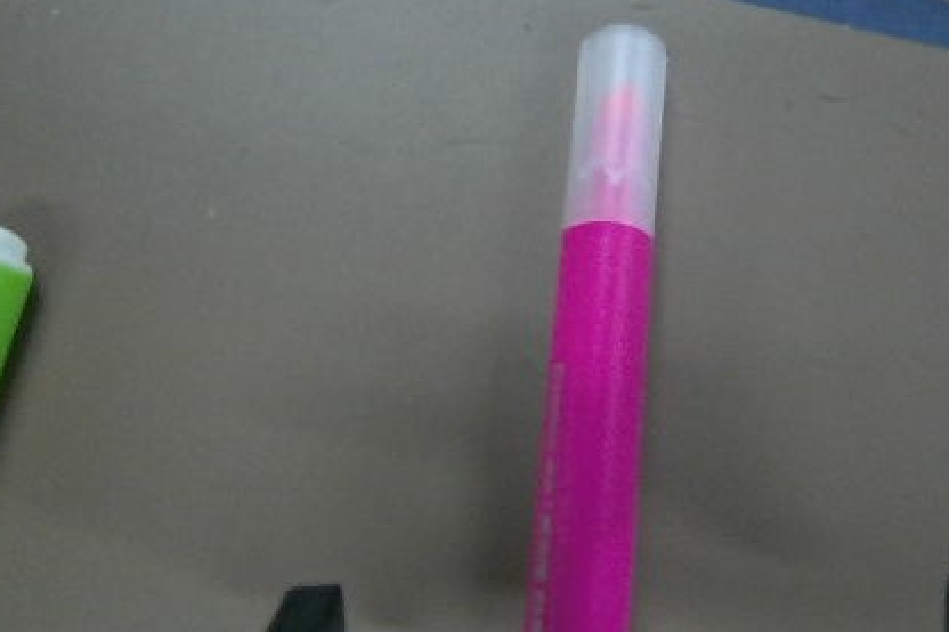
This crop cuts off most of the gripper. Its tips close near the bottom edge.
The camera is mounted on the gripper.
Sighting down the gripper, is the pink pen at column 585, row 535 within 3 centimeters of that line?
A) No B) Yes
B
